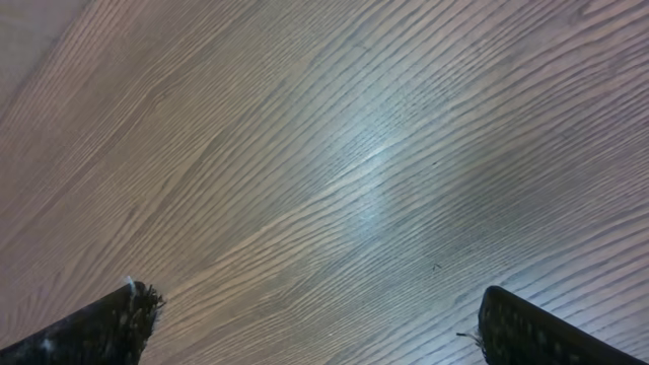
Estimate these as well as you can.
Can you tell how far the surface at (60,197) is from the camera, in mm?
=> ~473 millimetres
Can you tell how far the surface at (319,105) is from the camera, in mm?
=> ~345 millimetres
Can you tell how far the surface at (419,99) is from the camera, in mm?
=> ~315 millimetres
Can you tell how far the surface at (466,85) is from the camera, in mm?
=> ~302 millimetres
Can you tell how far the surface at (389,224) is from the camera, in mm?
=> ~335 millimetres
